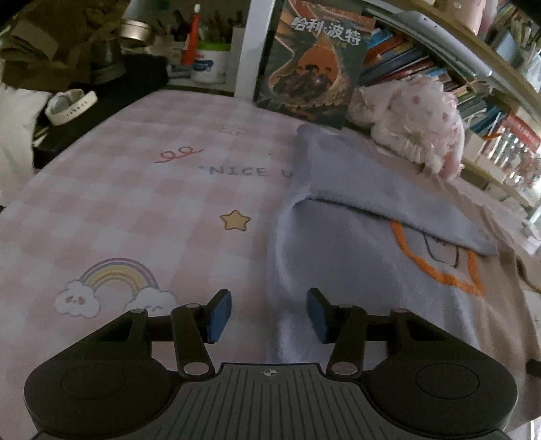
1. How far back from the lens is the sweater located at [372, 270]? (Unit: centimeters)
19.1 cm
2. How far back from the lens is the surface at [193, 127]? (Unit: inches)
13.0 in
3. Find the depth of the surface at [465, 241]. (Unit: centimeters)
26.0 cm
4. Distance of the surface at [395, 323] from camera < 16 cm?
yes
